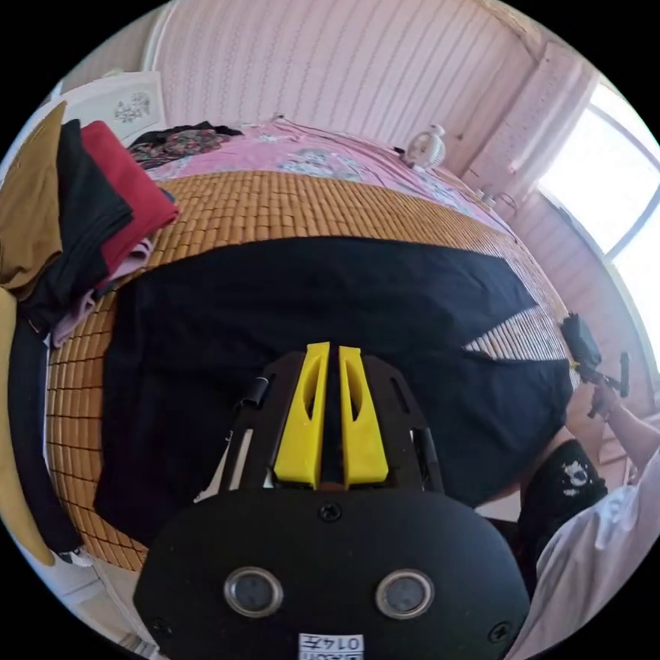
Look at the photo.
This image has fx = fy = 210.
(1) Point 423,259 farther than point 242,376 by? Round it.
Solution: 9 inches
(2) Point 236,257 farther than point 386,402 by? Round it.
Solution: 9 inches
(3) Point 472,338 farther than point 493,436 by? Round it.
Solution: 4 inches
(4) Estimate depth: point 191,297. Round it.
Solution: 10 inches
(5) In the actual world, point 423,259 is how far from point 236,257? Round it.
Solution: 15 inches
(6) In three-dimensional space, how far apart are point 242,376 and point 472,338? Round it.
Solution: 15 inches
